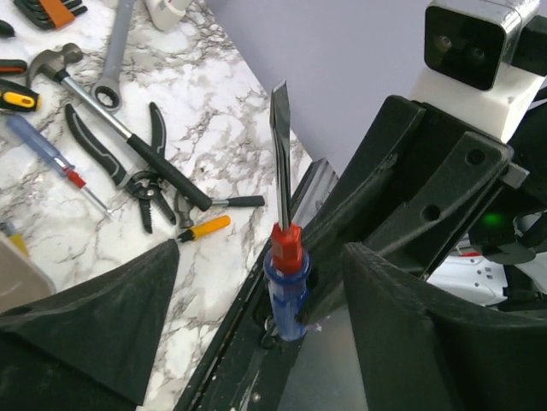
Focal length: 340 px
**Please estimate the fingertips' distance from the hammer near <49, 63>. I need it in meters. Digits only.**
0.351

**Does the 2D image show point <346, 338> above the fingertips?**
No

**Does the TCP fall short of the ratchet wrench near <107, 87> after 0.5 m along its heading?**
No

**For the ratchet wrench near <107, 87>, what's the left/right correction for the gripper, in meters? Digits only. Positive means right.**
-0.195

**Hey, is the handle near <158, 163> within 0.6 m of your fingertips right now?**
Yes

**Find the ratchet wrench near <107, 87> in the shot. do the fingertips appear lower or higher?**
Lower

